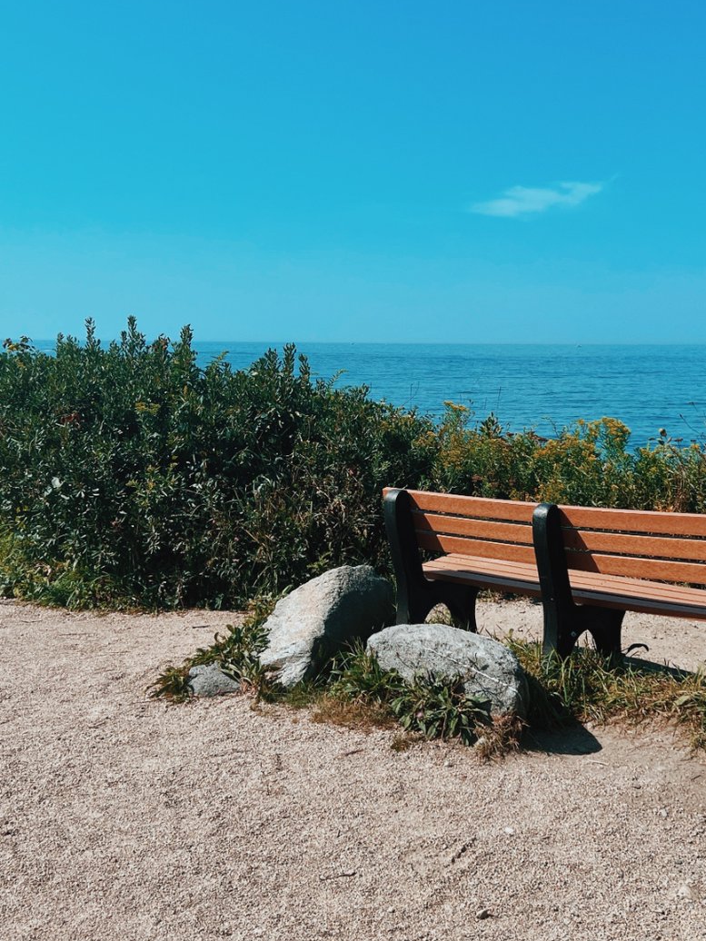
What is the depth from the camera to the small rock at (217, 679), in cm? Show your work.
Edge pixels: (190, 688), (239, 683)
True span across the line of sight ~ 27.6 cm
Span in pixels = sqrt((239 - 190)**2 + (688 - 683)**2) = 49 px
Focal length ~ 960 px
Distance = focal length * true span / span in pixels = 960 * 27.6 / 49 = 540.7 cm
